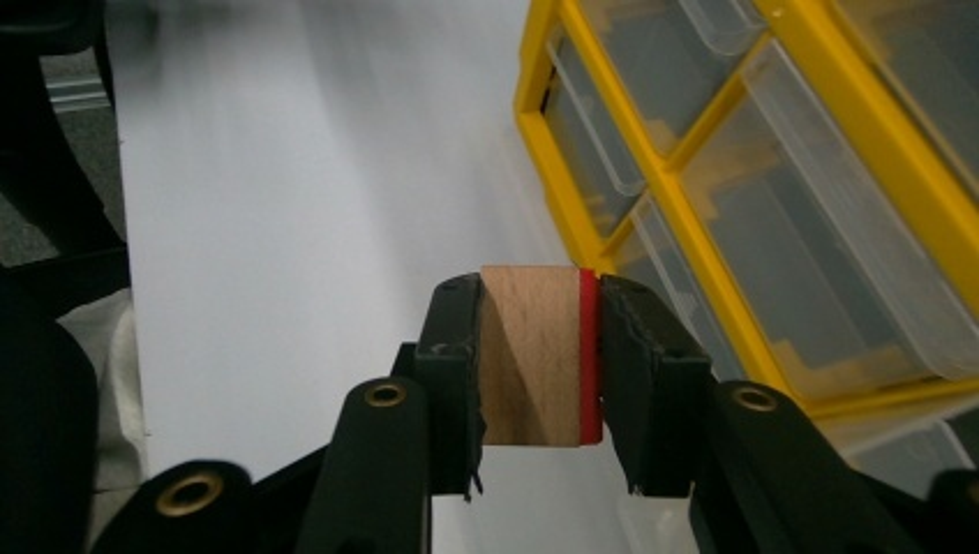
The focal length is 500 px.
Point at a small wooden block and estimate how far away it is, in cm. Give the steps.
Pixel: (532, 301)
Opposite edges: (529, 268), (529, 444)
Size in pixels = 444 - 268 = 176 px
Real size ~ 3.1 cm
Depth = focal length * real size / size in pixels = 500 * 3.1 / 176 = 8.8 cm
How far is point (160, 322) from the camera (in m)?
0.303
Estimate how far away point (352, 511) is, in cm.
4.9
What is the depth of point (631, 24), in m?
0.241
